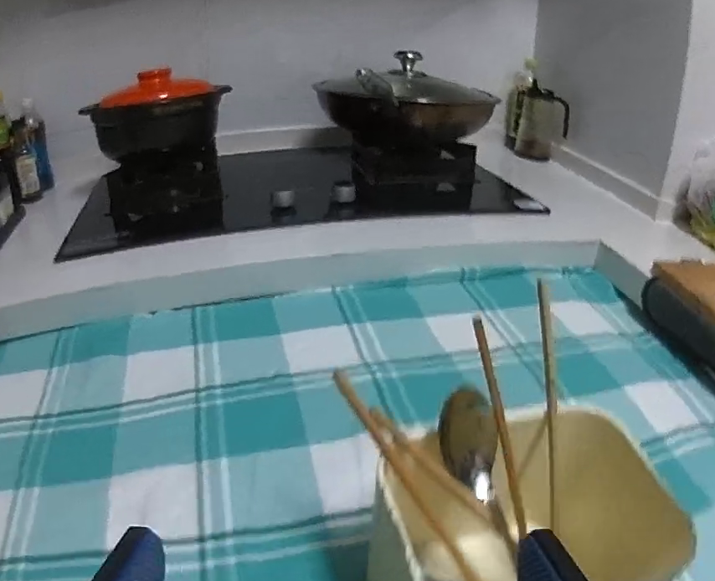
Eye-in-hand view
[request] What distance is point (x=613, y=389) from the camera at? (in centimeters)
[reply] 50.7 centimeters.
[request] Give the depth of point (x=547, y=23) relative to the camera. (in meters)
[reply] 1.076 meters.
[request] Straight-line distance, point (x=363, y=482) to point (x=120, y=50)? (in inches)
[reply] 38.8 inches.
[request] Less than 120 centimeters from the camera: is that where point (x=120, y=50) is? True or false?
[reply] True.
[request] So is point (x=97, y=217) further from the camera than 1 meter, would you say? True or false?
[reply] False.
